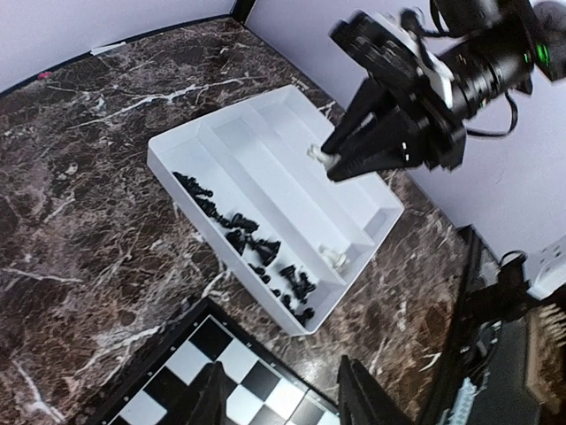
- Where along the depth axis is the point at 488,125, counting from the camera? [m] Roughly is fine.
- 0.46 m
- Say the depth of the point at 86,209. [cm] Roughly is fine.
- 27 cm
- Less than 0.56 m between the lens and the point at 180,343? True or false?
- true
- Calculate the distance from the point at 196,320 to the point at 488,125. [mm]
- 583 mm
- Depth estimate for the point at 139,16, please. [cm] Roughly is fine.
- 41 cm
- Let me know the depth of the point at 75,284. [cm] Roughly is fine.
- 24 cm
